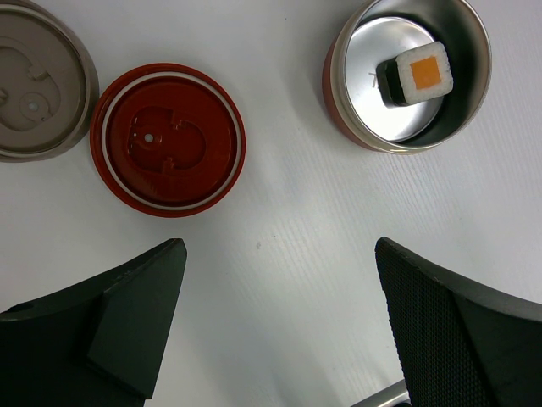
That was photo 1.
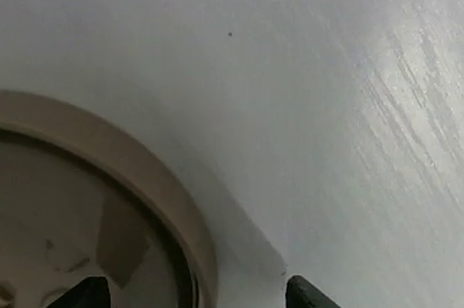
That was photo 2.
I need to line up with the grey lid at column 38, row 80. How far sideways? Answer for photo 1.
Left 18.2 cm.
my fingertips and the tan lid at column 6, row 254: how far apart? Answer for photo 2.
5.5 cm.
